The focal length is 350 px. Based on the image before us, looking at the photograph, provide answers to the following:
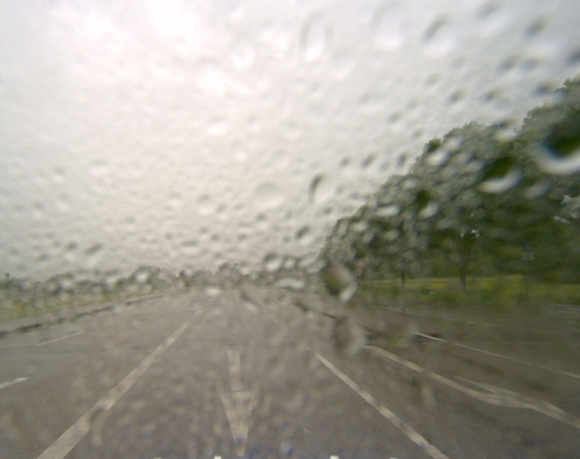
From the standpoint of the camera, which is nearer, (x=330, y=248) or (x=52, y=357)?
(x=52, y=357)

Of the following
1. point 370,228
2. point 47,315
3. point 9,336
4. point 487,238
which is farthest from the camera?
point 370,228

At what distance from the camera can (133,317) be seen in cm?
1599

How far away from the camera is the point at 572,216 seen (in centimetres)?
2149

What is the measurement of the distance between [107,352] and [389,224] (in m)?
25.8

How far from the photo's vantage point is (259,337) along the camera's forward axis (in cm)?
976

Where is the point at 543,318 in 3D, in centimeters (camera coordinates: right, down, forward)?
(944, 360, 1523)

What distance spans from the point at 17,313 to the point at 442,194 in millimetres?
27156

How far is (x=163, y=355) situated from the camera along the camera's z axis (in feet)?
24.0

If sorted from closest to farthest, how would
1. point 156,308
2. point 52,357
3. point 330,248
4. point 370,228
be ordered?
1. point 52,357
2. point 156,308
3. point 370,228
4. point 330,248

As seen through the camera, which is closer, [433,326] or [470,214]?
[433,326]

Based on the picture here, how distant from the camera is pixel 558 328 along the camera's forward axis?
12.1 m

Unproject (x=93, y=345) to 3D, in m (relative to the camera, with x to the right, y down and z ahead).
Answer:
(-5.67, 3.28, 8.70)

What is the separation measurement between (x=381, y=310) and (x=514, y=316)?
513cm

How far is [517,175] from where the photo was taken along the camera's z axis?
65.9ft

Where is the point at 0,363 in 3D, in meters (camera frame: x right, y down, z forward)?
(-6.82, 3.08, 6.62)

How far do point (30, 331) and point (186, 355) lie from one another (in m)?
9.51

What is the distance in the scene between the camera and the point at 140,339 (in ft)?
31.2

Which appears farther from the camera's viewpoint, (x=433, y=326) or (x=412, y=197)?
(x=412, y=197)

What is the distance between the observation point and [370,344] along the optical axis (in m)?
8.73

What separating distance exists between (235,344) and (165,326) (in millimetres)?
5161

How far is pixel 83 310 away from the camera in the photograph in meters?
19.1

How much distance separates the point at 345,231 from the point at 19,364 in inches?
2125
